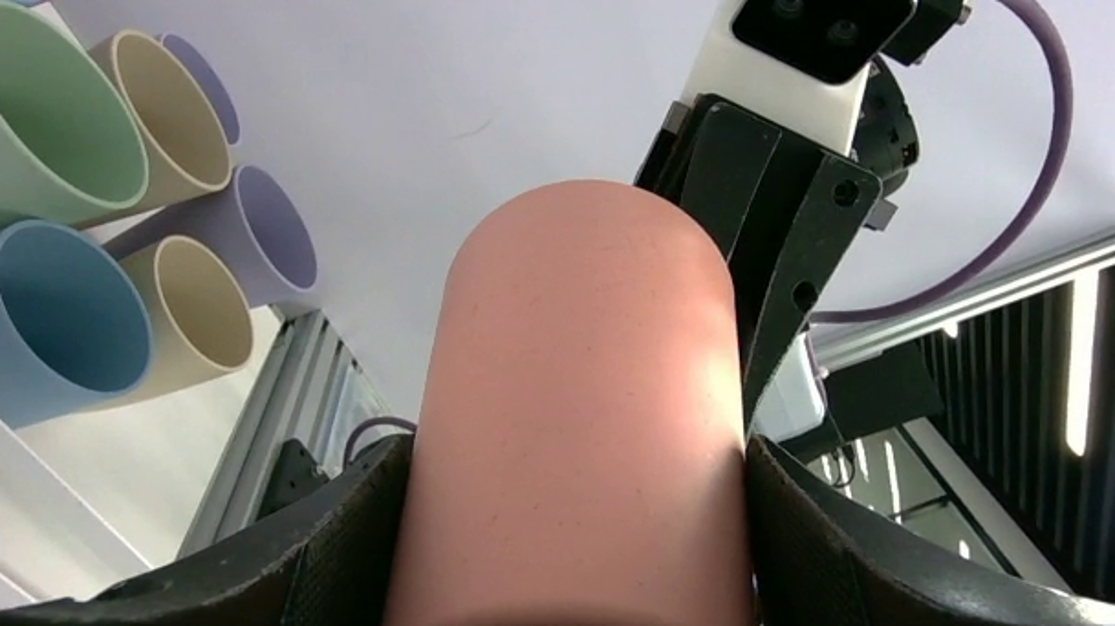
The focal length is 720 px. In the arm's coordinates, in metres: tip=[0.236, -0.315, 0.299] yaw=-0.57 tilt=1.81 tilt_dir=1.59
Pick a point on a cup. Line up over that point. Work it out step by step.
Cup: pixel (66, 313)
Going straight down, the gripper lands at: (575, 453)
Gap right in the image: about -0.092 m
Gap up in the image: about 0.179 m
Image right, in the arm's axes = (cos(yaw), sin(yaw)) = (cos(-0.57), sin(-0.57)) = (0.842, -0.540)
Image up, in the arm's axes = (-sin(yaw), cos(yaw)) = (0.540, 0.842)
Move = gap right * image right + gap up * image up = -0.092 * (0.842, -0.540) + 0.179 * (0.540, 0.842) = (0.019, 0.200) m
New position = tip + move = (0.236, -0.315) + (0.019, 0.200) = (0.255, -0.115) m
Distance to move = sqrt(0.019^2 + 0.200^2) = 0.201 m
Already lined up (within 0.02 m)? 0.201 >= 0.02, so no
